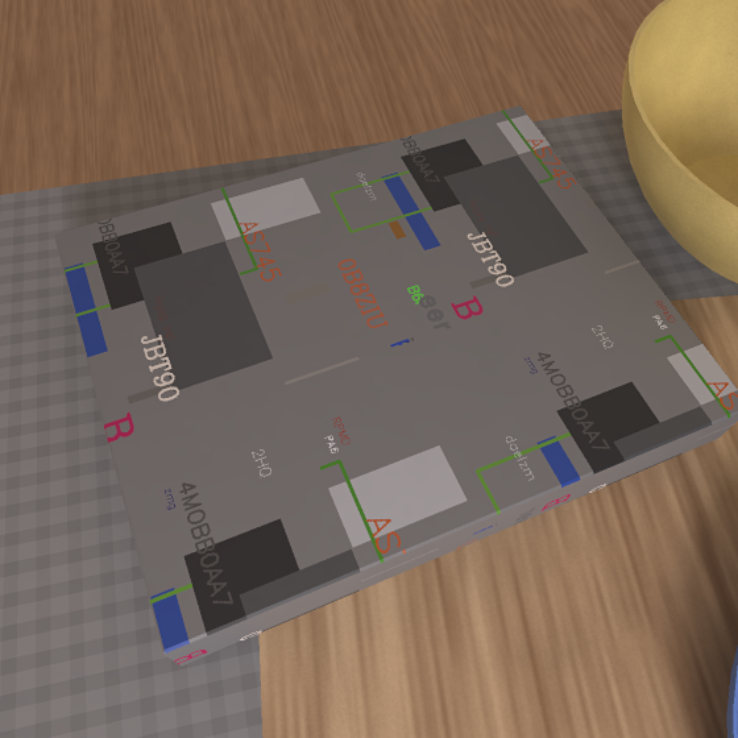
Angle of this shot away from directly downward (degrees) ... 30
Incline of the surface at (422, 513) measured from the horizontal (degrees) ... 0
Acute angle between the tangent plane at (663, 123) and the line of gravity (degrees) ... 41
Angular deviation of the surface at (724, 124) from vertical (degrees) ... 45
